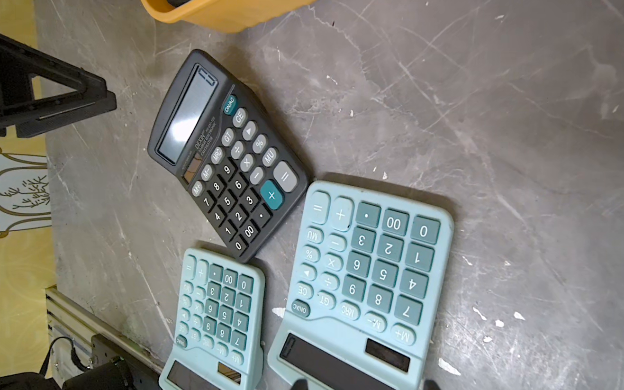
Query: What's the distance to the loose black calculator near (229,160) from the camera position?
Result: 30.7 centimetres.
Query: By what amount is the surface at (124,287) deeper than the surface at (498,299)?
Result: 31.0 centimetres.
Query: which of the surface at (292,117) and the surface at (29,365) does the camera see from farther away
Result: The surface at (29,365).
